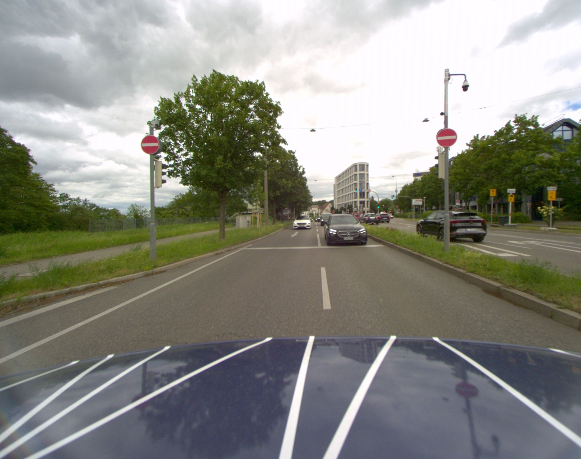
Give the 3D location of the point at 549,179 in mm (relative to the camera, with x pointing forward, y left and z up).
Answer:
(23960, -28919, 5559)

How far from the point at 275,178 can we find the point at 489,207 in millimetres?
43378

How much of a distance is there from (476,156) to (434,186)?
2687 centimetres

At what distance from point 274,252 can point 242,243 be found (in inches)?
119

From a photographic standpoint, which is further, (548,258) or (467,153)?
(467,153)

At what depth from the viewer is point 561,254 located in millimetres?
7800

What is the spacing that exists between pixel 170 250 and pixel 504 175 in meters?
39.1

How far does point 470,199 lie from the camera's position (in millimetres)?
42756

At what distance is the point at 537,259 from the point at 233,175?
41.9 feet

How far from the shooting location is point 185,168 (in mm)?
11945

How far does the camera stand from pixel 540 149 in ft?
89.7

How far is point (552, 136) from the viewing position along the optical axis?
25201mm

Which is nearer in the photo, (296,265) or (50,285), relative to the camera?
(50,285)

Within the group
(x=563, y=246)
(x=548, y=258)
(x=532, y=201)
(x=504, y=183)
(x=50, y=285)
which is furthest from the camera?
(x=532, y=201)

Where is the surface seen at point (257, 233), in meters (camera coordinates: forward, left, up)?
(17.40, 2.22, -0.28)

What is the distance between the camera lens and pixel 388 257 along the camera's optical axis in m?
8.64

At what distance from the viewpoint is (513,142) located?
28330mm

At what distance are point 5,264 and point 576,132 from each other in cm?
5576

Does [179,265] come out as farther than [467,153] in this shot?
No

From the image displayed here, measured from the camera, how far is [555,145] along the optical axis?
25.5m

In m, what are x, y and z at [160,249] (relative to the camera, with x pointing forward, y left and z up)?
(9.95, 5.00, -0.77)

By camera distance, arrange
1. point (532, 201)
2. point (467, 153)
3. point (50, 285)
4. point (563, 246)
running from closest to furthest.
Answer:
point (50, 285), point (563, 246), point (532, 201), point (467, 153)

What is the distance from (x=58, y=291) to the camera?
223 inches
